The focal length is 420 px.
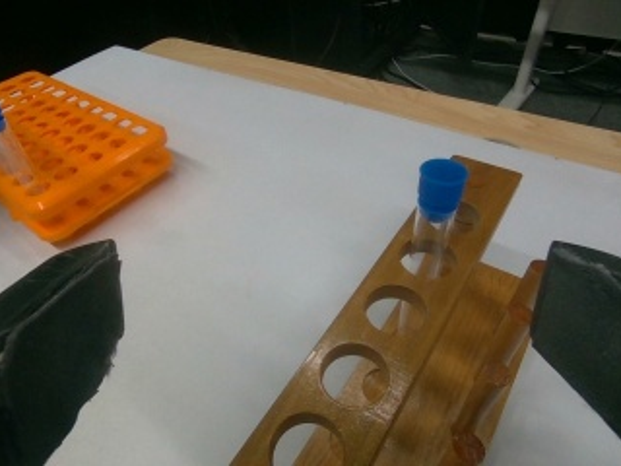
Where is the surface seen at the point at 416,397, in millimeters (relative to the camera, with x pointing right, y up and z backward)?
(51, -79, -207)

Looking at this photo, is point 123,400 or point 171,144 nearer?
point 123,400

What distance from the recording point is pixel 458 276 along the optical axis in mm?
170

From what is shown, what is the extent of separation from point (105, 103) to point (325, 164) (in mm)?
209

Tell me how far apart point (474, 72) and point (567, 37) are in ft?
1.365

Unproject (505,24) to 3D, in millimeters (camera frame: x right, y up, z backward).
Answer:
(876, 942, -1951)

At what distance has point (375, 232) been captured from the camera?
0.308m

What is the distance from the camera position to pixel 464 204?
199mm

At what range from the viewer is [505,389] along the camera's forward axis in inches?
8.21

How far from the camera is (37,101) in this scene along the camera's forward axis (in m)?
0.394

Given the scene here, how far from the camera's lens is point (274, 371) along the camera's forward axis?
9.26 inches

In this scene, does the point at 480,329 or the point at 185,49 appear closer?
the point at 480,329

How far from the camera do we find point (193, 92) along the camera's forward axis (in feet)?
1.591

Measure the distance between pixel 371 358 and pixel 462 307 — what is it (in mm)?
110

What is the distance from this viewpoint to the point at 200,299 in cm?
27.3

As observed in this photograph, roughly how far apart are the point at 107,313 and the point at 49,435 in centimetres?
2.2

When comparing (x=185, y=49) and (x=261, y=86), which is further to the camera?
(x=185, y=49)

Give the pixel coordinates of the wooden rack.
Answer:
[377,379]
